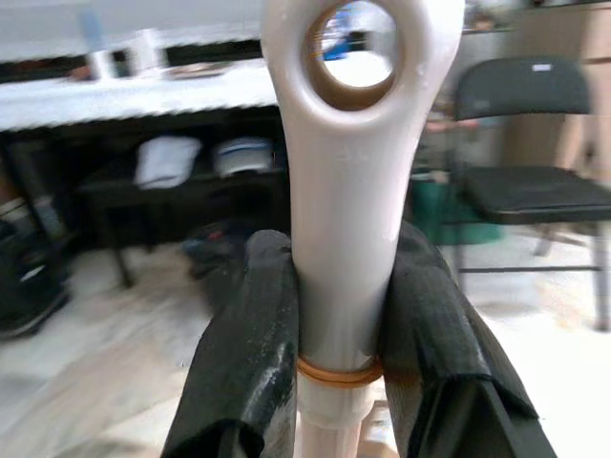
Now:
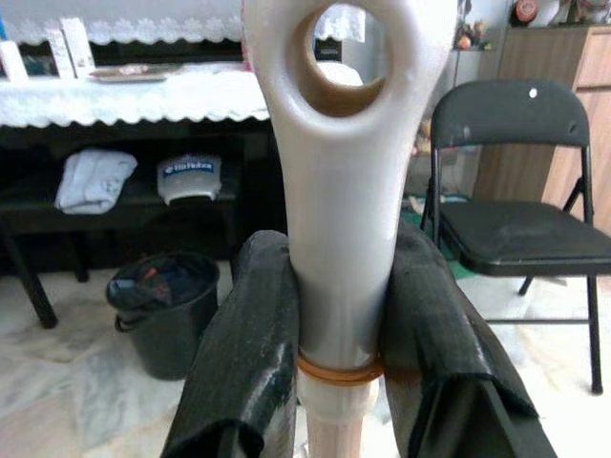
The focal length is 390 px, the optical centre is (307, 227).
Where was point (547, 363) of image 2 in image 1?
[560, 308]
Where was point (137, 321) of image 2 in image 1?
[207, 271]
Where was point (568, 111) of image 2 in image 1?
[575, 82]
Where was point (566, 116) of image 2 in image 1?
[574, 87]
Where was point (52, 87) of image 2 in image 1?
[132, 85]
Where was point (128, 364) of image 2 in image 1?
[196, 313]
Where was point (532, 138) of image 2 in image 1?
[540, 108]
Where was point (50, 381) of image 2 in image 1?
[136, 325]
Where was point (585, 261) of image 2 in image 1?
[586, 211]
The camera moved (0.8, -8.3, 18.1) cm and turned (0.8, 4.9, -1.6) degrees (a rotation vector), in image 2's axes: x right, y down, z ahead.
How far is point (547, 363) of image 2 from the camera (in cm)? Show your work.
In image 1: (560, 308)
Lens distortion: small
Corrected for the turn = (560, 308) rotated by (-0.8, -4.9, 1.6) degrees = (513, 316)
Parallax in y = 316 - 363 = -47 px
Pixels from centre = 316 - 227 = 89 px
Depth = (focal length * move down - pixels from centre * move ahead) / parallax = (390 * (-8.3) - 89 * 18.1) / (-47) = (-3237 - 1610.9) / (-47) = -4847.9 / (-47) = 103.1 cm
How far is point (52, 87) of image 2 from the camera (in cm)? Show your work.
In image 1: (132, 85)
Lens distortion: small
Corrected for the turn = (132, 85) rotated by (-0.8, -4.9, 1.6) degrees = (95, 80)
Parallax in x = 95 - 52 = 43 px
Pixels from centre = 95 - 307 = -212 px
Depth = (focal length * move right - pixels from centre * move ahead) / parallax = (390 * 0.8 - (-212) * 18.1) / 43 = (312 - (-3837.2)) / 43 = 4149.2 / 43 = 96.5 cm
